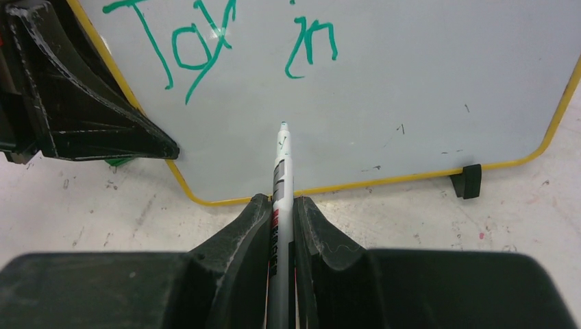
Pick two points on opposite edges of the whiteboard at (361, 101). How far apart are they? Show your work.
True size ≈ 28.0 cm
Edge pixels: (138, 101), (560, 101)
Size in pixels = 560 - 138 = 422 px
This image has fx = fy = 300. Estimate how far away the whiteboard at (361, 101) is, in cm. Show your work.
Depth = focal length × true size / size in pixels = 300 × 28.0 / 422 = 19.9 cm
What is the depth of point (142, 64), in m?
0.189
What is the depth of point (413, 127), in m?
0.219
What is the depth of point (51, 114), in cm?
18.6
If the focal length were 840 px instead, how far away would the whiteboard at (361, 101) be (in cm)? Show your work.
Depth = focal length × true size / size in pixels = 840 × 28.0 / 422 = 55.7 cm
